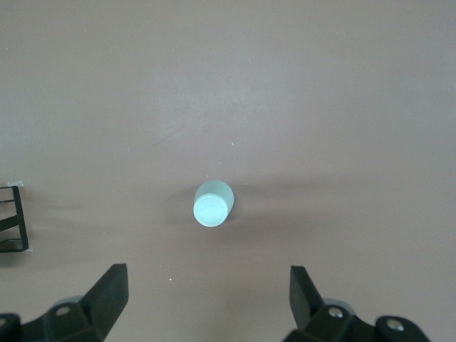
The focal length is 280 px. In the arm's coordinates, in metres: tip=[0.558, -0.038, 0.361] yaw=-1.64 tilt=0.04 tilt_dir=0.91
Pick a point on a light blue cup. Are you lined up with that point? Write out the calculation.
Light blue cup: at (214, 197)
Spot straight below the gripper: (228, 186)
Error right in the picture ≈ -0.020 m
Error up in the picture ≈ -0.006 m
Picture right, in the arm's axes = (cos(yaw), sin(yaw)) = (cos(-1.64), sin(-1.64)) = (-0.069, -0.998)
Picture up, in the arm's axes = (-sin(yaw), cos(yaw)) = (0.998, -0.069)
Move = error right × picture right + error up × picture up = -0.020 × (-0.069, -0.998) + (-0.006) × (0.998, -0.069) = (-0.005, 0.020) m
New position = tip + move = (0.558, -0.038) + (-0.005, 0.020) = (0.553, -0.018) m
Length of the move = √((-0.005)² + 0.020²) = 0.021 m
Lined up (within 0.02 m)? 0.021 ≥ 0.02, so no
